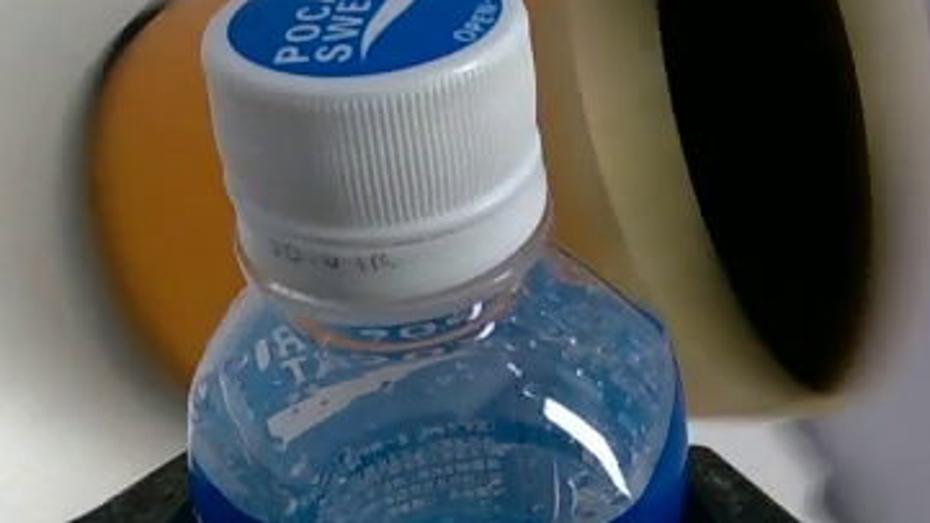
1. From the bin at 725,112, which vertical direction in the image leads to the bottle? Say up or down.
down
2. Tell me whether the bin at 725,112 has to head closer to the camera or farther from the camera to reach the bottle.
closer
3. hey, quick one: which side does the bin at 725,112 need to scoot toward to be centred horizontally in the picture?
left
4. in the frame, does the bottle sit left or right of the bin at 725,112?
left
